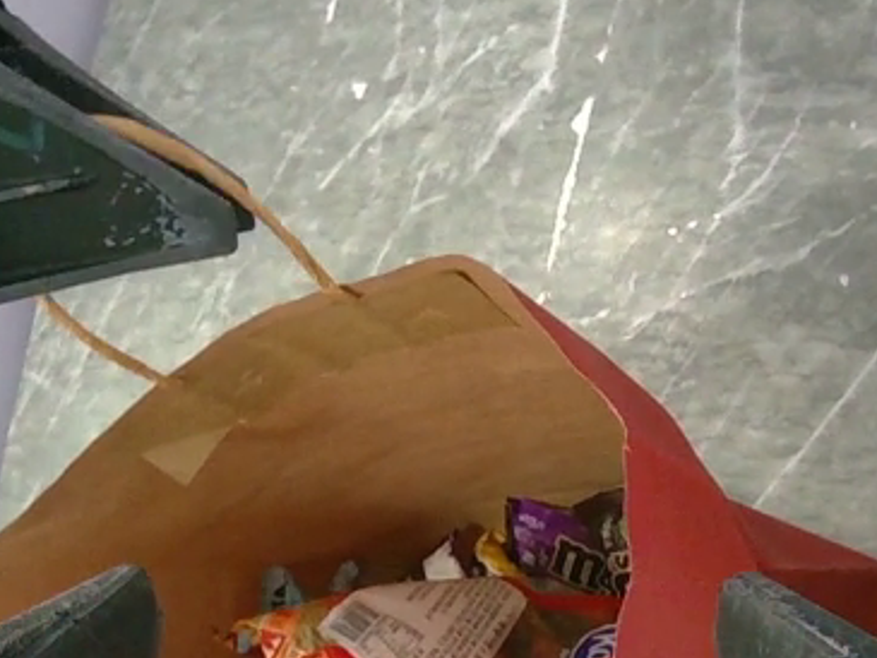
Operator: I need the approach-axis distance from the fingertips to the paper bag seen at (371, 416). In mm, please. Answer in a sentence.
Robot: The gripper's remaining advance to be level with the paper bag seen at (371, 416) is 173 mm.
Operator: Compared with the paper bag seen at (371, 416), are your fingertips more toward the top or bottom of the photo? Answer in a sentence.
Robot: The fingertips are closer to the bottom edge than the paper bag seen at (371, 416).
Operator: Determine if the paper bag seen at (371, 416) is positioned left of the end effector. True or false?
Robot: True.
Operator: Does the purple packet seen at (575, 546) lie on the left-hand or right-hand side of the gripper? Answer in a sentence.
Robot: Relative to the end effector, the purple packet seen at (575, 546) falls on the right.
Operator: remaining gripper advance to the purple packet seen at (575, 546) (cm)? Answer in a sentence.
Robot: The gripper's remaining advance to be level with the purple packet seen at (575, 546) is 17.3 cm.
